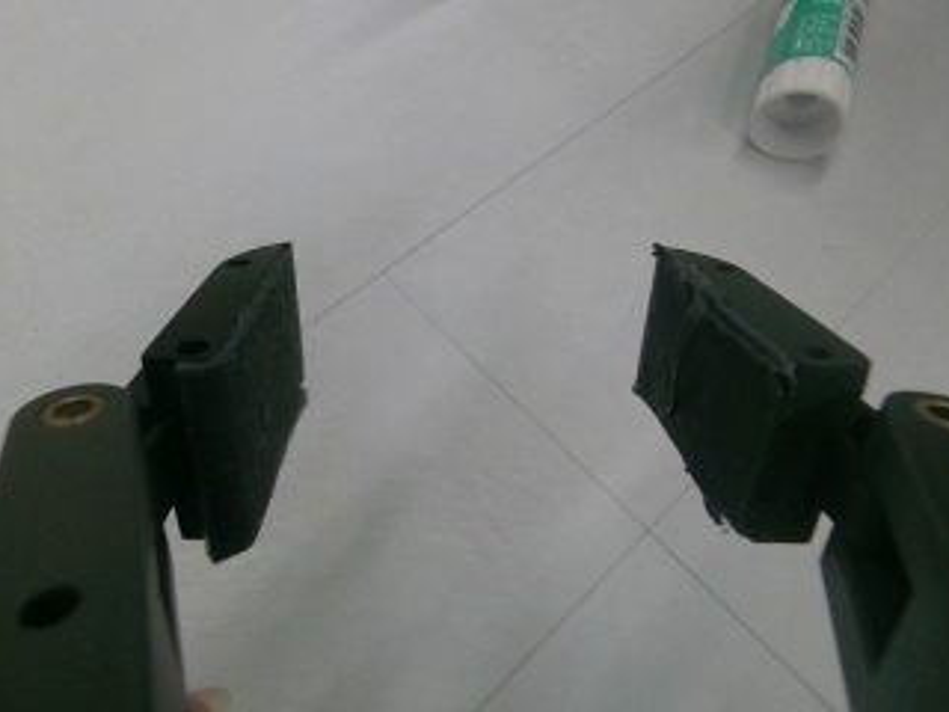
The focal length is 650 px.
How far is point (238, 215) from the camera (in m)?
0.184
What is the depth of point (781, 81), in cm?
18.2
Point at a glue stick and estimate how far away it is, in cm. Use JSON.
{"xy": [814, 69], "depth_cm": 17.8}
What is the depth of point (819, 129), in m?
0.184
